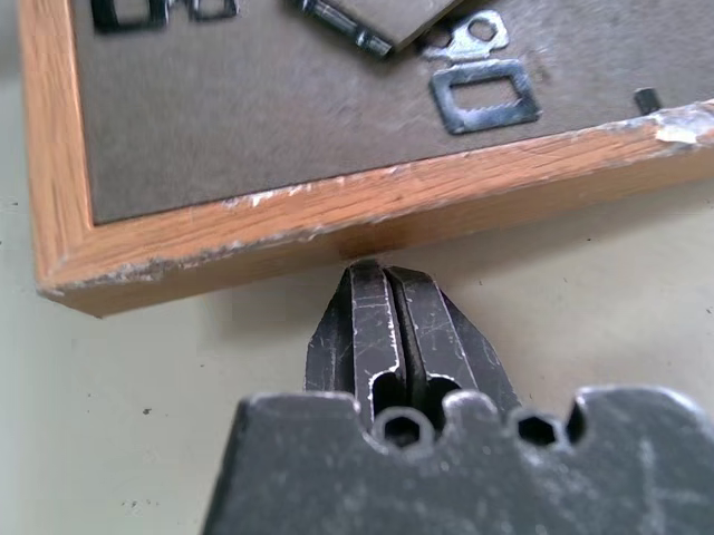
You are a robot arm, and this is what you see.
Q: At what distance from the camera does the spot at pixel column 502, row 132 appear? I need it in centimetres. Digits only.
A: 8.9
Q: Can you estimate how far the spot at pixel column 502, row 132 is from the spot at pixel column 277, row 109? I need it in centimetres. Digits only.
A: 4.6
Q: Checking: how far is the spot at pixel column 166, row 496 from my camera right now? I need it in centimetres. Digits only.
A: 10.5
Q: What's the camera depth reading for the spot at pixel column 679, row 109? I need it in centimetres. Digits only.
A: 9.0
